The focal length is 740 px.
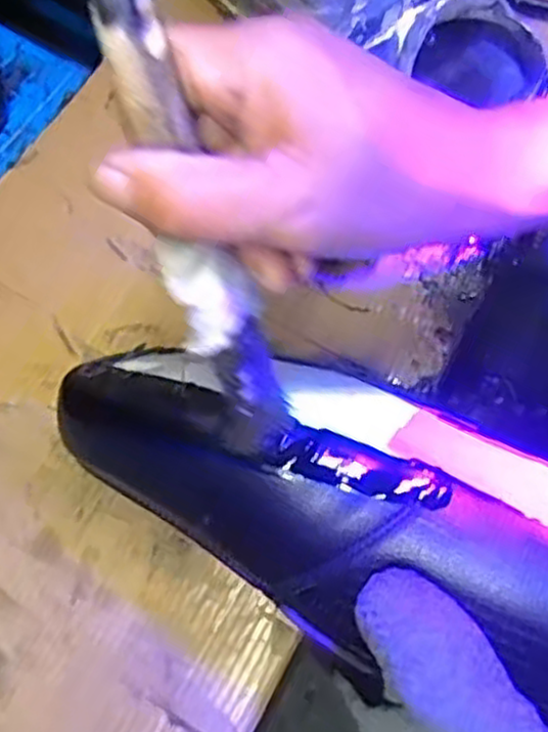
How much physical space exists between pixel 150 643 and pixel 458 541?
5.81 inches

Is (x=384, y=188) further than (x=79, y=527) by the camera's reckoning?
No

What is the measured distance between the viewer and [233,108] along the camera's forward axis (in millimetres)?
191

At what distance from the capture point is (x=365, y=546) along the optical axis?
9.69 inches

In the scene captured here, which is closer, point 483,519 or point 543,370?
point 483,519

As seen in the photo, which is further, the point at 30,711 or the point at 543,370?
the point at 543,370

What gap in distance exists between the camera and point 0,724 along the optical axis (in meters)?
0.332

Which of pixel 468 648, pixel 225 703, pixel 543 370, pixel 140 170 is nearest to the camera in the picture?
pixel 140 170

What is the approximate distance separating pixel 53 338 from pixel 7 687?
140 mm

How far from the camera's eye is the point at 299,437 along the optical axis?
9.85 inches

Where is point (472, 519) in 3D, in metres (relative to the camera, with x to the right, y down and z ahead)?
(0.064, 0.048, 0.239)

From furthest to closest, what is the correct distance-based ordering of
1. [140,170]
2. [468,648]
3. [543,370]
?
1. [543,370]
2. [468,648]
3. [140,170]

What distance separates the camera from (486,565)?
0.776ft

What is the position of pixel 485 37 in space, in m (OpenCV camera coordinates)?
(0.103, -0.161, 0.331)

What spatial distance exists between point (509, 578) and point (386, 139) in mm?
140

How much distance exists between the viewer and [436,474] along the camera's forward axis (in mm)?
245

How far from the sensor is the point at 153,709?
1.057 ft

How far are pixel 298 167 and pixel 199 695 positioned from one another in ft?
0.731

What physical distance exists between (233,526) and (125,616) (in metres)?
0.097

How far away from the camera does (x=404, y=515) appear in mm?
244

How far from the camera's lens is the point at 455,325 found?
338 mm

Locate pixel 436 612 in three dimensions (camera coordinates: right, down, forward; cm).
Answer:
(4.9, 7.1, 23.0)

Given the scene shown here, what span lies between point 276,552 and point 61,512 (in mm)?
125
